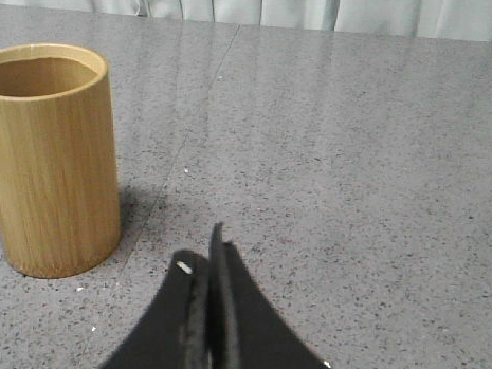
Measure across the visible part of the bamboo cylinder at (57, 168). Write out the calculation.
Physical size ~ 15.1 cm
Opposite edges: (28, 45), (82, 271)
Apparent size = sqrt((82 - 28)**2 + (271 - 45)**2) = 232 px
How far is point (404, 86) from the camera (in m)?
0.595
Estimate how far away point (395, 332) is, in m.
0.303
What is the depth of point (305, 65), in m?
0.648
